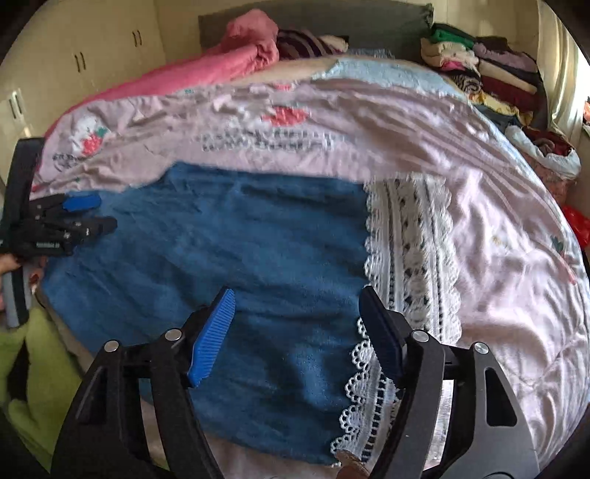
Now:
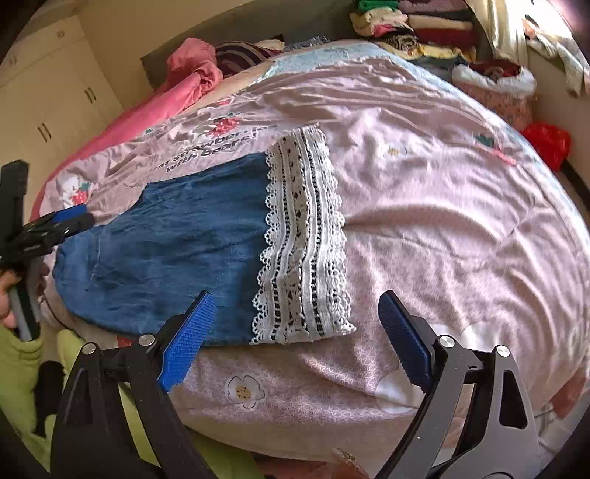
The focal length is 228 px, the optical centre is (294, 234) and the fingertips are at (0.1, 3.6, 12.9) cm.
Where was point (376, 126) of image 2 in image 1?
[479, 196]
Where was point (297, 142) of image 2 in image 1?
[417, 196]
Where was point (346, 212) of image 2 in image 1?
[461, 318]
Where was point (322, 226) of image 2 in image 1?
[442, 335]
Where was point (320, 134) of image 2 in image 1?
[446, 197]
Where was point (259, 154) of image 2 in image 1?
[355, 187]
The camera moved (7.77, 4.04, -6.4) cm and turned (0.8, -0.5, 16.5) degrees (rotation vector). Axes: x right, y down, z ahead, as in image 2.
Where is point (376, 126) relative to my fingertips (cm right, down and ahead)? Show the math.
Same point in image 1: (479, 196)
Lens distortion: too large to triangulate
Depth ≈ 24.1 cm
Right of the camera ≈ 9.9 cm
Down from the camera ≈ -13.2 cm
From the fingertips = (right, down, depth) − fingertips = (9.9, -13.2, 24.1) − (0.1, 3.6, 12.9) = (9.8, -16.8, 11.2) cm
Between the fingers? no
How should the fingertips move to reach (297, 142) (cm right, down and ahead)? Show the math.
Same point in image 1: (417, 196)
Lens distortion: too large to triangulate
Depth ≈ 21.3 cm
Right of the camera ≈ 0.2 cm
Down from the camera ≈ -9.2 cm
From the fingertips = (right, down, depth) − fingertips = (0.2, -9.2, 21.3) − (0.1, 3.6, 12.9) = (0.1, -12.8, 8.4) cm
Between the fingers? no
